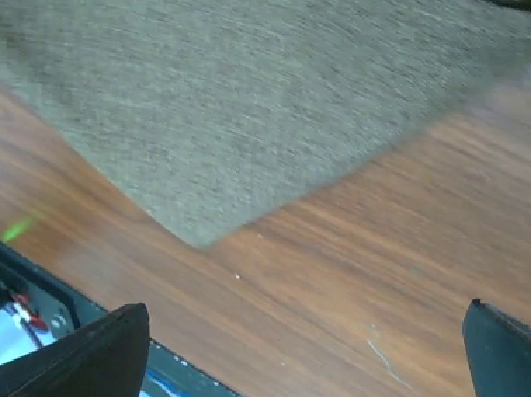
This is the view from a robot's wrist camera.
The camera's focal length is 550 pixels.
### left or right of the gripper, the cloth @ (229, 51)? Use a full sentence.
To reach the cloth @ (229, 51), the hand has to go left.

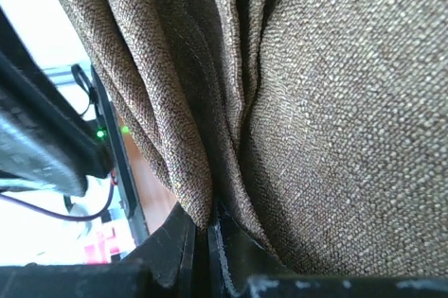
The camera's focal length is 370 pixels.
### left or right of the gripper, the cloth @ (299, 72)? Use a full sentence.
To reach the cloth @ (299, 72), the hand has to go right.

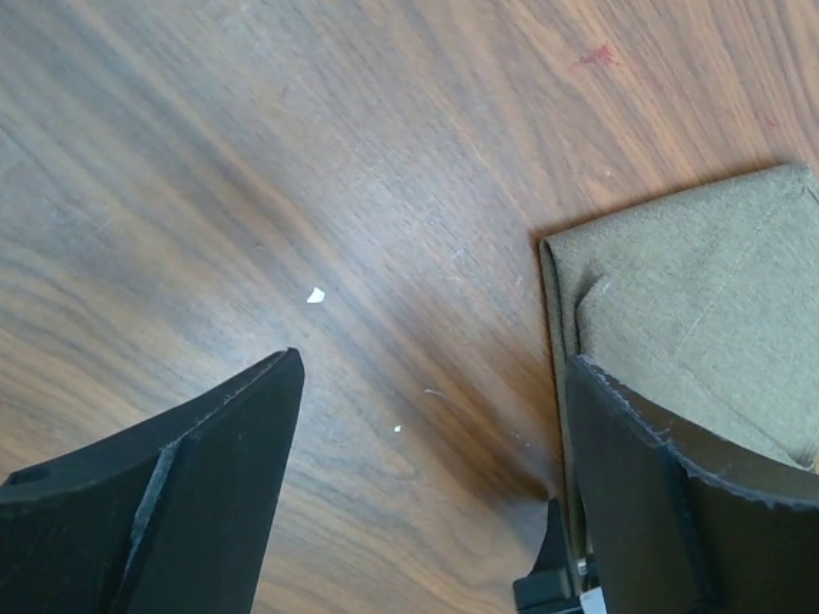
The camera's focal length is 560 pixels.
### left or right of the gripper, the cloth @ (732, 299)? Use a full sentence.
To reach the cloth @ (732, 299), the hand has to go right.

